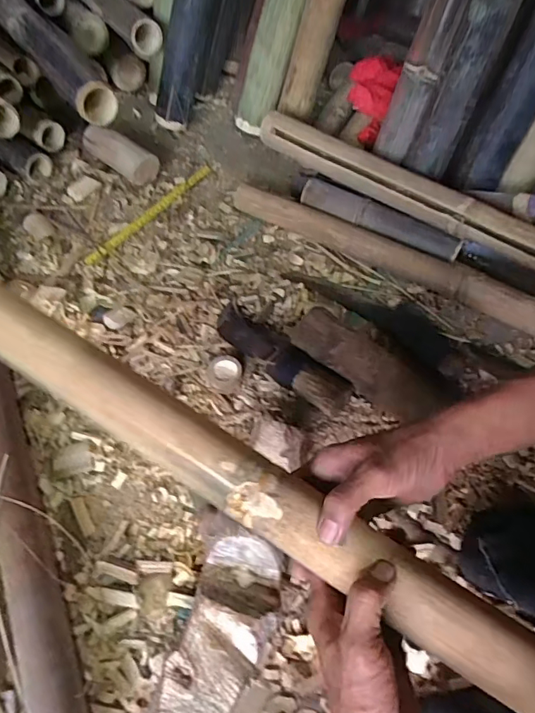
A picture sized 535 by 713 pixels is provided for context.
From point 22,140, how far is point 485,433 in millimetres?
900

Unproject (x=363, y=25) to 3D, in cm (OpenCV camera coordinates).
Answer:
(20.3, -69.7, 102.3)

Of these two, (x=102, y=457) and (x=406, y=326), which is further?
(x=406, y=326)

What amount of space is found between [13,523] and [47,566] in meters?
0.06

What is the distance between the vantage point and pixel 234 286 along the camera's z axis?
746 mm

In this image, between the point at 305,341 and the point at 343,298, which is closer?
the point at 305,341

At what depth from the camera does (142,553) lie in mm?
545

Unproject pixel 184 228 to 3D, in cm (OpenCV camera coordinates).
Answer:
(-13.7, -21.4, 81.9)

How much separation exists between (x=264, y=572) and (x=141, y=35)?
0.86 m

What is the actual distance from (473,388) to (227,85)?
0.81m

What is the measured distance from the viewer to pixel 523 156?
728 millimetres

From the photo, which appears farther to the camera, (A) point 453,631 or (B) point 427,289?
(B) point 427,289

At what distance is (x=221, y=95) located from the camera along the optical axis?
101.2 centimetres

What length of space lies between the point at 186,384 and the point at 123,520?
18.5 centimetres

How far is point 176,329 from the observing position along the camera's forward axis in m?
0.70

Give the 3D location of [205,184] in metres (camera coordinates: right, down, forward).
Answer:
(-0.110, -0.311, 0.884)

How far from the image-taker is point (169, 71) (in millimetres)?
884

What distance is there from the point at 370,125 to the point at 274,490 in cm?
71.5

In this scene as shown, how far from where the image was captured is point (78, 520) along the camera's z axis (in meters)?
0.57

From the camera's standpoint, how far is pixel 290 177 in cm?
85.6

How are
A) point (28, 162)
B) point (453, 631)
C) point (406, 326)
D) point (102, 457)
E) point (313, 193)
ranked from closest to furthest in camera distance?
1. point (453, 631)
2. point (102, 457)
3. point (406, 326)
4. point (313, 193)
5. point (28, 162)

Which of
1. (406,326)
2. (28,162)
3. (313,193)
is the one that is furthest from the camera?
(28,162)

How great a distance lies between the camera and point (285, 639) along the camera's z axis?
495mm
